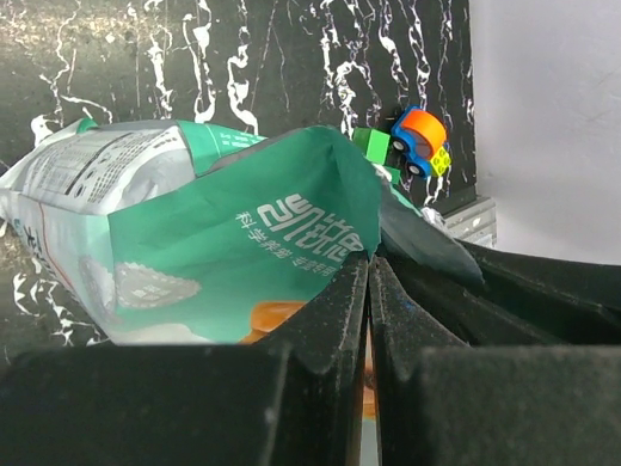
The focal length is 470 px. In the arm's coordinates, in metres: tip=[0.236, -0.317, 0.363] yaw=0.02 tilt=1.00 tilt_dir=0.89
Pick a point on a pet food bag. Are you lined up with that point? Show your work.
Pet food bag: pixel (228, 241)
Where the gripper would land if it went straight down: (367, 265)
Gap right in the picture ≈ -0.020 m
Gap up in the picture ≈ 0.002 m
Picture right, in the arm's axes = (cos(yaw), sin(yaw)) = (cos(0.02), sin(0.02)) = (1.000, 0.020)
Picture up, in the arm's axes = (-sin(yaw), cos(yaw)) = (-0.020, 1.000)
Move = gap right * picture right + gap up * picture up = -0.020 * (1.000, 0.020) + 0.002 * (-0.020, 1.000) = (-0.020, 0.002) m
Goal = tip + move = (0.236, -0.317) + (-0.020, 0.002) = (0.216, -0.315) m
Distance to move = sqrt((-0.020)^2 + 0.002^2) = 0.02010 m
Lined up (within 0.02 m)? 0.02010 >= 0.02, so no
